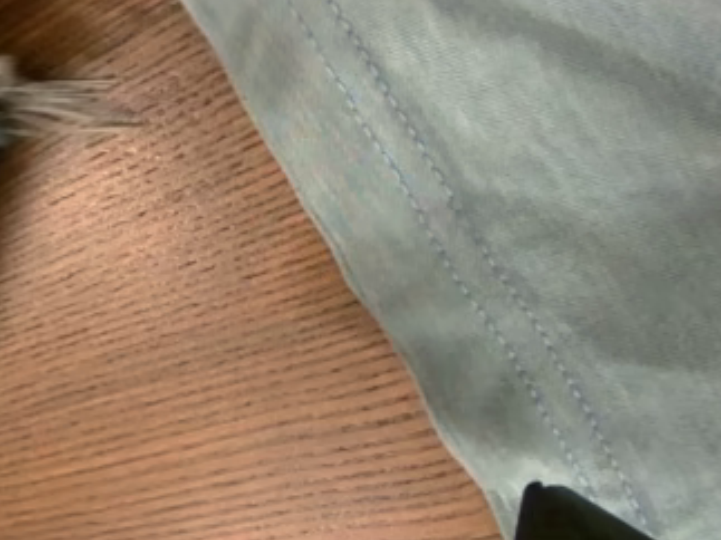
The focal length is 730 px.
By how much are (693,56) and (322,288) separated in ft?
0.214

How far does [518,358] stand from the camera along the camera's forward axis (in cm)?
12.2

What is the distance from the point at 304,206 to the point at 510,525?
6.7cm

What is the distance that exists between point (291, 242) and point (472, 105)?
0.039m

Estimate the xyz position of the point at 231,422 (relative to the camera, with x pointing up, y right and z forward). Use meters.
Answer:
(-0.031, -0.026, 0.144)

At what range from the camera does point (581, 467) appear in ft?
0.411

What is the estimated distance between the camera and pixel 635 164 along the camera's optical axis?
0.355 feet

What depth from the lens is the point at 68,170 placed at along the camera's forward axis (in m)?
0.134

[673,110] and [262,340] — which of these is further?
[262,340]

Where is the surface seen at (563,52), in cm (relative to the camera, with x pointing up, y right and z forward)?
(3.0, 2.8, 10.5)

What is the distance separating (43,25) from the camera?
0.413ft

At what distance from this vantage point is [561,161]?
0.110 metres

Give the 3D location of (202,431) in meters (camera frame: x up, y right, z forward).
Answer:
(-0.033, -0.033, 0.146)

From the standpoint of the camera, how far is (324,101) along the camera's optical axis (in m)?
0.116

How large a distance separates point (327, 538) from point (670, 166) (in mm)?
93

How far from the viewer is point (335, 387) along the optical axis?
135 mm

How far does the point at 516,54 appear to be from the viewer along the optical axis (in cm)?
10.7

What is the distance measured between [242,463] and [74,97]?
79 millimetres

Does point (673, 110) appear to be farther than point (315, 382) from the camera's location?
No

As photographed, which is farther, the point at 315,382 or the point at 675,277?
the point at 315,382

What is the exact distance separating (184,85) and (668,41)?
2.92 inches
